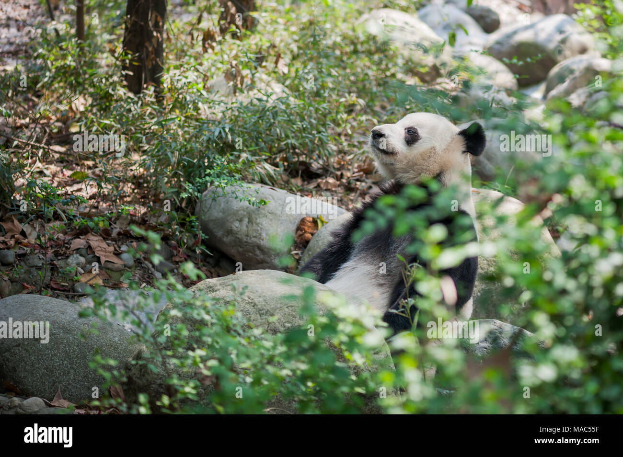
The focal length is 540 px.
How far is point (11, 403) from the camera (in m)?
3.09
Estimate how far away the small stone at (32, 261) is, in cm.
467.6
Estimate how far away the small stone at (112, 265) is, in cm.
502.3
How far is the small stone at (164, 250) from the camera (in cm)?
543.0
